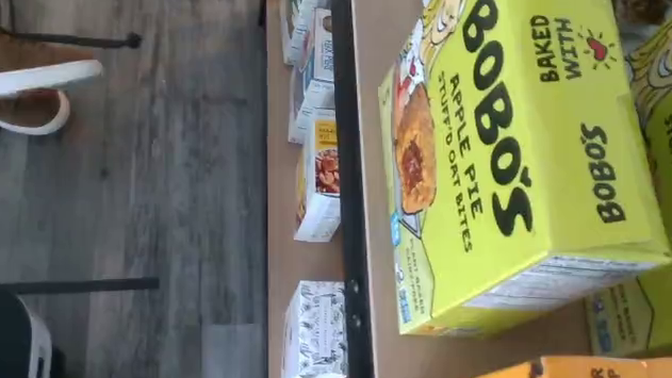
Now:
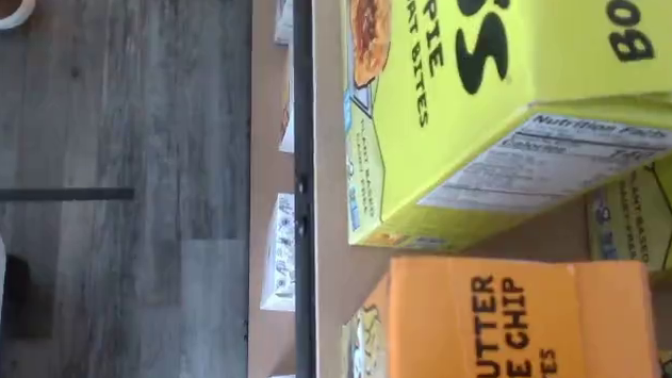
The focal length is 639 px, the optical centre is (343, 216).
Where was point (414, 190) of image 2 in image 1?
[462, 296]
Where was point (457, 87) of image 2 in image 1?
[495, 230]
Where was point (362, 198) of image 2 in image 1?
[413, 298]
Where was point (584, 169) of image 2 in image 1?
[584, 284]
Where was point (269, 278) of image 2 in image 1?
[292, 360]
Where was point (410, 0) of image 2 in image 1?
[453, 163]
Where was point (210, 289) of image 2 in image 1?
[230, 372]
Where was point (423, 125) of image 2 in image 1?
[468, 251]
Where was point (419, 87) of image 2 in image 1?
[463, 224]
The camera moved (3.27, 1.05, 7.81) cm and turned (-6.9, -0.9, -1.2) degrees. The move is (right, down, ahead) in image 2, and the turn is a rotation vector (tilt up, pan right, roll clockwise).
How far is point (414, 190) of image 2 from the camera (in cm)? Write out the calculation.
Match in image 1: (462, 296)
Lens distortion: small
Without the rotation = (462, 296) rotated by (6.9, 0.9, 1.2) degrees = (471, 221)
Shift in x = 471 − 414 = 57 px
Pixels from centre = 471 − 343 = 128 px
Depth = (focal length × move right − pixels from centre × move ahead) / shift = (639 × 3.27 − 128 × 7.81) / 57 = (2089.53 − 999.68) / 57 = 1089.85 / 57 = 19.1 cm
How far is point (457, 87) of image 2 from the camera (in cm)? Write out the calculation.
Match in image 1: (495, 230)
Lens distortion: small
Without the rotation = (495, 230) rotated by (6.9, 0.9, 1.2) degrees = (507, 156)
Shift in y = 156 − 87 = 69 px
Pixels from centre = 156 − 216 = -60 px
Depth = (focal length × move down − pixels from centre × move ahead) / shift = (639 × 1.05 − (-60) × 7.81) / 69 = (670.95 − (-468.6)) / 69 = 1139.55 / 69 = 16.5 cm
